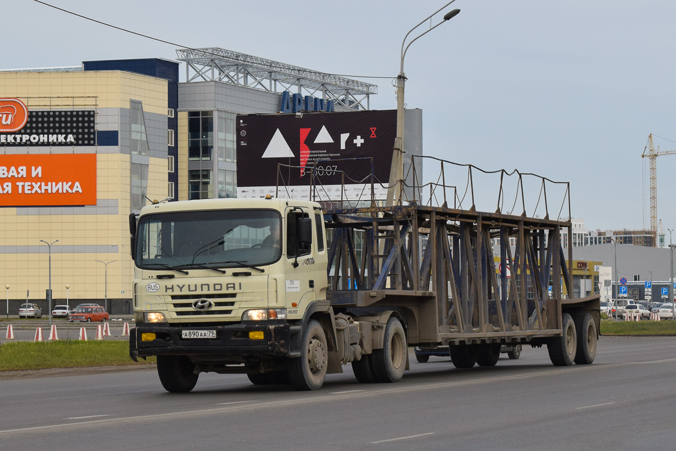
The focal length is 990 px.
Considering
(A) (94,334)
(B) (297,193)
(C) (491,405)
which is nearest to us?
(C) (491,405)

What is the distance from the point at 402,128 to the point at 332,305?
9.42 meters

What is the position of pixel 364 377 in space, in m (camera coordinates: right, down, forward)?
(0.47, 2.66, 17.34)

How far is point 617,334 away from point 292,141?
1956 cm

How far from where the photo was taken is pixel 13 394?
16.2 meters

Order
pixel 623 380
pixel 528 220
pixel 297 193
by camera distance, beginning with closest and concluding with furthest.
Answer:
pixel 623 380
pixel 528 220
pixel 297 193

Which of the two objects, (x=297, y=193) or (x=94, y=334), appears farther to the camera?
(x=94, y=334)

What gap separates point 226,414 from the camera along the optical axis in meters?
11.8

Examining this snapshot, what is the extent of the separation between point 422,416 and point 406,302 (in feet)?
20.9

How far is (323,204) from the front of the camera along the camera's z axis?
2017 centimetres

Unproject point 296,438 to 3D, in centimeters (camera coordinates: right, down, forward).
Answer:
(-41, 208, 970)

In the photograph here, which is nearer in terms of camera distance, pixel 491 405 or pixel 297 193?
pixel 491 405

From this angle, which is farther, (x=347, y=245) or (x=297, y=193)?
(x=297, y=193)

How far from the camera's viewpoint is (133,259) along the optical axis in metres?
15.0

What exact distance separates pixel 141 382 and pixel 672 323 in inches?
1760

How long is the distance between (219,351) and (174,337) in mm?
726

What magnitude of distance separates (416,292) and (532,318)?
5.47 m

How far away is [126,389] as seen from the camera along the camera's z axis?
17.2 m

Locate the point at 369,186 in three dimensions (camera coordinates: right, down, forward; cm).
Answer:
(114, -140, 3553)

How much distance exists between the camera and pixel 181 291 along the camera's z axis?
1455cm

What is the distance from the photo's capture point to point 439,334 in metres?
18.4

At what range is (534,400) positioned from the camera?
1370cm

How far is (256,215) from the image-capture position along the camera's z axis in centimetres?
1477
